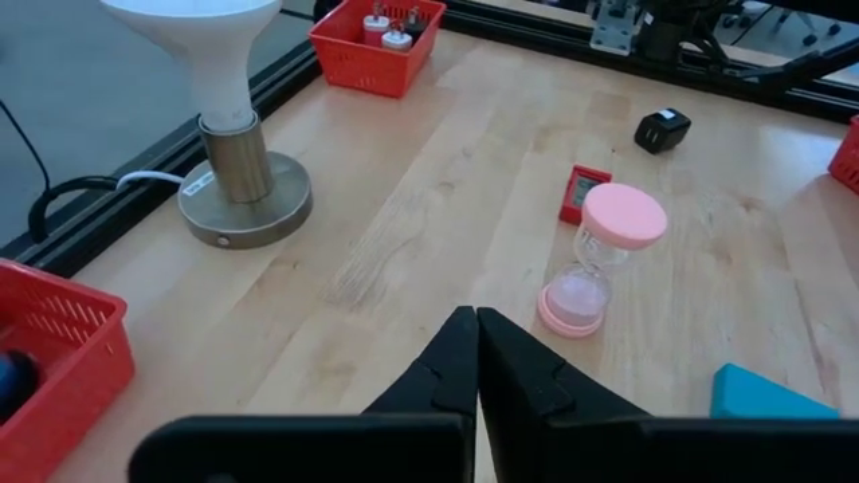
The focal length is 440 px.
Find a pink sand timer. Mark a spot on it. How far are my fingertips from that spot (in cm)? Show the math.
Where the fingertips would meet: pixel (473, 321), depth ≈ 11.0 cm
Pink sand timer: pixel (624, 220), depth ≈ 22.5 cm
Forward = object depth - fingertip depth = 22.5 - 11.0 = 11.5 cm
Right of the fingertips ≈ 8.9 cm
Down from the fingertips ≈ -3.2 cm
Total distance = √(forward² + right² + down²) = √(11.5² + 8.9² + (-3.2)²) = 14.9 cm
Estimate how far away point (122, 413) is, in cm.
23.4
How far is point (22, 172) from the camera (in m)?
1.58
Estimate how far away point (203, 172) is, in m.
0.34
